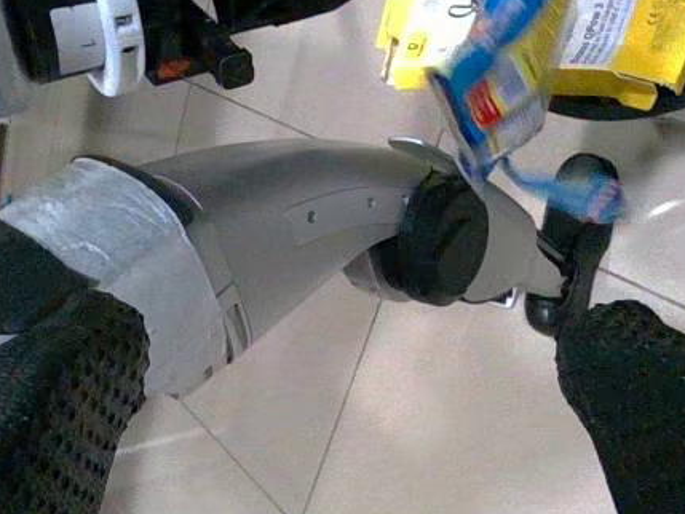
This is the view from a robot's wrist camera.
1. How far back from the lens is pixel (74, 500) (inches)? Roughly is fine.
Close to 3 inches.
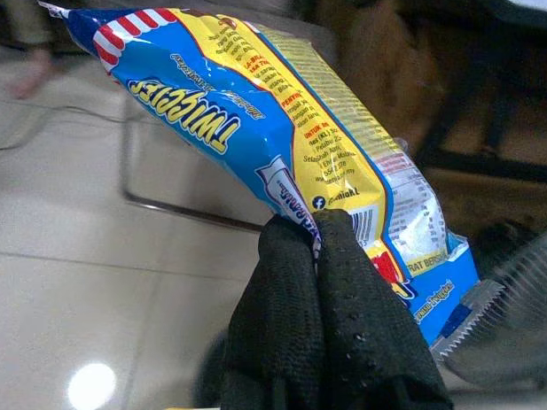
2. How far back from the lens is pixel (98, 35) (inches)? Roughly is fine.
Close to 4 inches.
